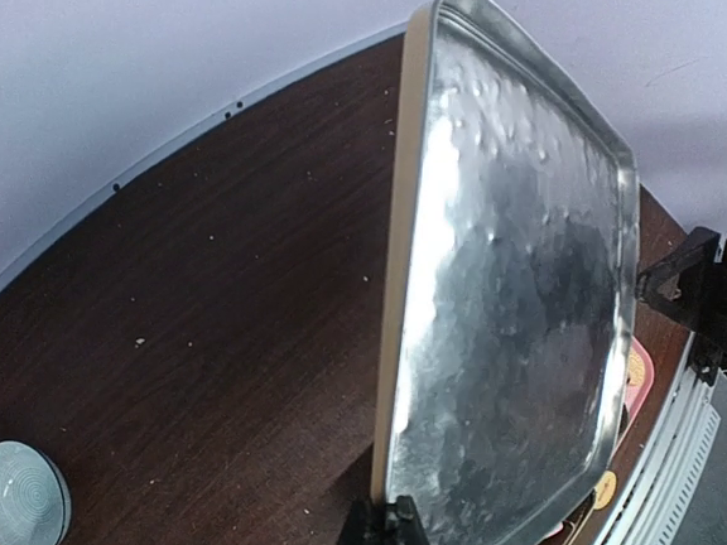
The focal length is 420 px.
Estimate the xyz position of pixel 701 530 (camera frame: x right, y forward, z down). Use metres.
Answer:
(0.483, 0.393, 0.364)

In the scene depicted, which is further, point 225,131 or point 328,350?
point 225,131

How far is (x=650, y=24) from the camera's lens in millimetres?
507

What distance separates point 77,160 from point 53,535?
15.28 inches

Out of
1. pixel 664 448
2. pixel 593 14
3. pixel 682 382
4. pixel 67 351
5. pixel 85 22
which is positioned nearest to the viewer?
pixel 85 22

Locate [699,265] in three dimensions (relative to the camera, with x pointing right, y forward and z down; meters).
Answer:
(0.206, 0.205, -0.007)

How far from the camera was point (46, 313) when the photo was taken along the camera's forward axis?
383mm

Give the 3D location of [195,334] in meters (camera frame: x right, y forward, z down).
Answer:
(-0.173, 0.409, 0.062)

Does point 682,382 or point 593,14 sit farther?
point 593,14

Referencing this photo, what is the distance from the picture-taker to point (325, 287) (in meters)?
0.457

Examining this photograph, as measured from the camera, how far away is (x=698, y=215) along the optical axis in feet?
2.090

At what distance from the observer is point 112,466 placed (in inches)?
13.28

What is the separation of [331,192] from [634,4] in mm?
590

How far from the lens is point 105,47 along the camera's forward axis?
333mm

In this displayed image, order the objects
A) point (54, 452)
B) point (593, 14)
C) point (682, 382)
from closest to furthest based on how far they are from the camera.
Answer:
point (54, 452) → point (682, 382) → point (593, 14)

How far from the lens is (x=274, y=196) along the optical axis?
49.4 centimetres

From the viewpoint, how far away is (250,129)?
0.532 meters

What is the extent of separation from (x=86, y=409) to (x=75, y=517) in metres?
0.113

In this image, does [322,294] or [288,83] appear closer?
[322,294]

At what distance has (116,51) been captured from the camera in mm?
348

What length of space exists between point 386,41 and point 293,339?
0.542m

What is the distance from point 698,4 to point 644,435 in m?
0.651

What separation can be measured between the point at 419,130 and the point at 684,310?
23.8cm
